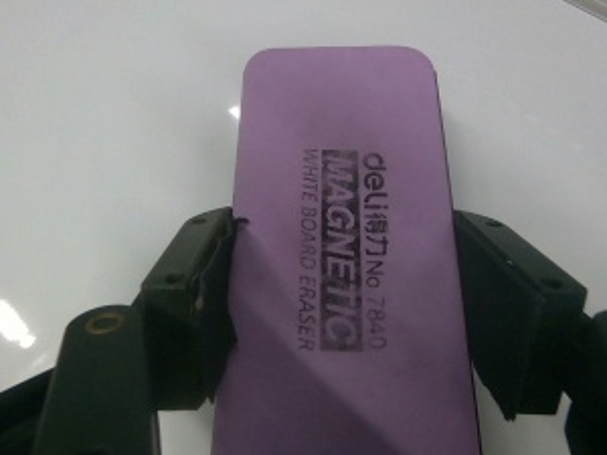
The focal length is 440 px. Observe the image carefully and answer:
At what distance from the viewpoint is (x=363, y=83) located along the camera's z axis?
0.10 metres

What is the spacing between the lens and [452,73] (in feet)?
0.48

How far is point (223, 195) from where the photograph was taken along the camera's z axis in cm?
13.3

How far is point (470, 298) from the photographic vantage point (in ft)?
0.27

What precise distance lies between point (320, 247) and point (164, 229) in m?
0.06

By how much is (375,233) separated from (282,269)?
19 mm

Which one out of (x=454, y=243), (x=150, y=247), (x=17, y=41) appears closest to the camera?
(x=454, y=243)

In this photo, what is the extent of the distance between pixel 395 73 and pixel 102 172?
94mm

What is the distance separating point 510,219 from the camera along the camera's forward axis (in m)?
0.13

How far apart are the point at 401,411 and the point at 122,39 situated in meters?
0.15

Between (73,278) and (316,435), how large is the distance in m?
0.09

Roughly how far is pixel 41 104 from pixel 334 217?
120mm

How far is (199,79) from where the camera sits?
149mm

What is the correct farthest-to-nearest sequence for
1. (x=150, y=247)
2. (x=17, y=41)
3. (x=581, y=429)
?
(x=17, y=41), (x=150, y=247), (x=581, y=429)

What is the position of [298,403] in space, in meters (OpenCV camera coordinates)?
(-0.001, 0.031, 0.077)

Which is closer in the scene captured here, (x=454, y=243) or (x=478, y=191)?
(x=454, y=243)

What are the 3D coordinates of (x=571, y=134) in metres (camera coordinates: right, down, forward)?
(0.084, -0.029, 0.138)

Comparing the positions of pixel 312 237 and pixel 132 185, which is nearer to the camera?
pixel 312 237

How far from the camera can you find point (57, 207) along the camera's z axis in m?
0.13

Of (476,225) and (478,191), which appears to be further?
(478,191)

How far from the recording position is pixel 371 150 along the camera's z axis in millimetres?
92

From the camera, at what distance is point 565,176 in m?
0.13

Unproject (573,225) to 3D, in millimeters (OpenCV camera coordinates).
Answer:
(78, -1, 127)
